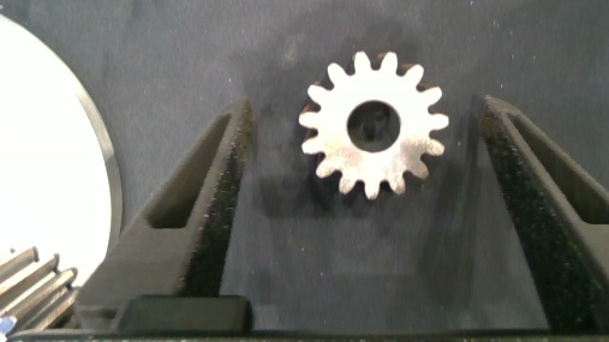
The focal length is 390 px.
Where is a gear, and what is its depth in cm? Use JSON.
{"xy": [370, 167], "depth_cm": 11.7}
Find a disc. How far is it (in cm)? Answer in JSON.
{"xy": [21, 121], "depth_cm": 13.0}
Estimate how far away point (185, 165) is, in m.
0.094
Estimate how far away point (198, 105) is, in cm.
13.4
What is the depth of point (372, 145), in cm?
13.3
